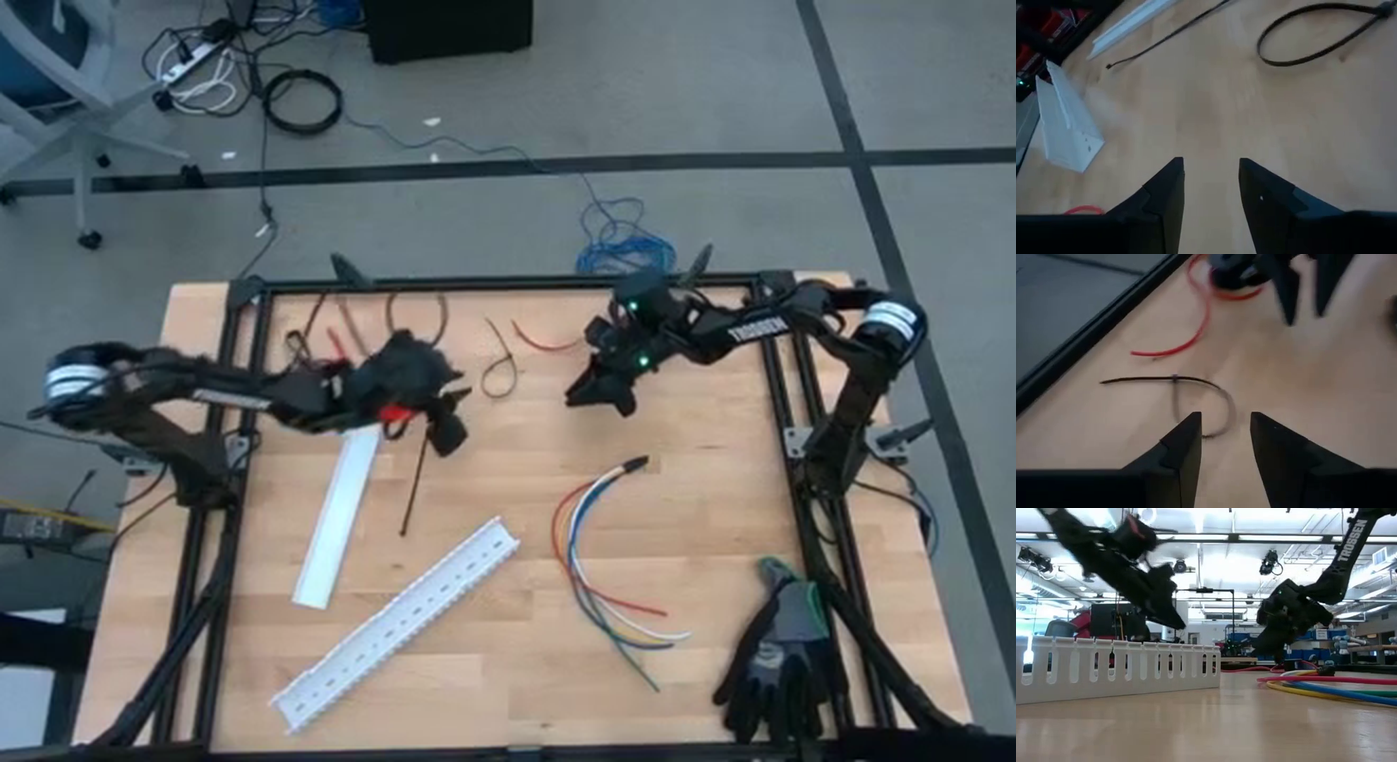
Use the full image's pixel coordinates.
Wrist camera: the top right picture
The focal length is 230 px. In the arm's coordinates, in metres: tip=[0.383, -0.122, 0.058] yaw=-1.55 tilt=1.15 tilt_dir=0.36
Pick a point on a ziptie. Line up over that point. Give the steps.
Ziptie: at (1320, 32)
Where the gripper would land: (1258, 204)
Offset right in the image ≈ 0.076 m
Offset up in the image ≈ 0.110 m
Image right, in the arm's axes = (cos(yaw), sin(yaw)) = (cos(-1.55), sin(-1.55)) = (0.021, -1.000)
Image up, in the arm's axes = (-sin(yaw), cos(yaw)) = (1.000, 0.021)
Move = offset right · image right + offset up · image up = 0.076 · (0.021, -1.000) + 0.110 · (1.000, 0.021) = (0.112, -0.074) m
Goal = tip + move = (0.383, -0.122) + (0.112, -0.074) = (0.495, -0.196) m
Distance to move = √(0.112² + (-0.074)²) = 0.134 m
Lined up already (within 0.02 m)? 0.134 ≥ 0.02, so no
